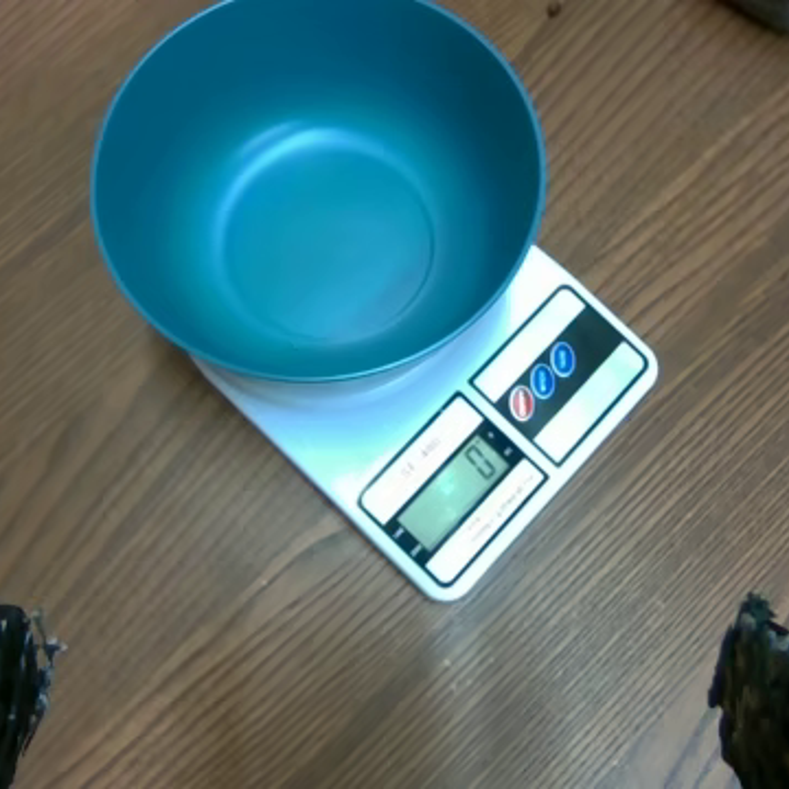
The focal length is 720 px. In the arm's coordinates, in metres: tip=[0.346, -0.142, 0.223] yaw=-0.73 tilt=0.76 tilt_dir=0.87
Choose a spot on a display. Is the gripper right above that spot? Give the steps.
Display: pixel (454, 487)
Going straight down, the gripper lands at: (395, 627)
Error right in the picture ≈ 0.025 m
Error up in the picture ≈ 0.059 m
Picture right, in the arm's axes = (cos(yaw), sin(yaw)) = (cos(-0.73), sin(-0.73)) = (0.745, -0.667)
Picture up, in the arm's axes = (-sin(yaw), cos(yaw)) = (0.667, 0.745)
Move = error right × picture right + error up × picture up = 0.025 × (0.745, -0.667) + 0.059 × (0.667, 0.745) = (0.058, 0.027) m
Target = tip + move = (0.346, -0.142) + (0.058, 0.027) = (0.404, -0.115) m
Distance to move = √(0.058² + 0.027²) = 0.064 m
Lined up (within 0.02 m)? 0.064 ≥ 0.02, so no
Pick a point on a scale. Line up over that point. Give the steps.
Scale: pixel (599, 349)
Going straight down, the gripper lands at: (395, 627)
Error right in the picture ≈ 0.093 m
Error up in the picture ≈ 0.122 m
Picture right, in the arm's axes = (cos(yaw), sin(yaw)) = (cos(-0.73), sin(-0.73)) = (0.745, -0.667)
Picture up, in the arm's axes = (-sin(yaw), cos(yaw)) = (0.667, 0.745)
Move = error right × picture right + error up × picture up = 0.093 × (0.745, -0.667) + 0.122 × (0.667, 0.745) = (0.151, 0.029) m
Target = tip + move = (0.346, -0.142) + (0.151, 0.029) = (0.497, -0.113) m
Distance to move = √(0.151² + 0.029²) = 0.154 m
Lined up to begin with (within 0.02 m)? 0.154 ≥ 0.02, so no
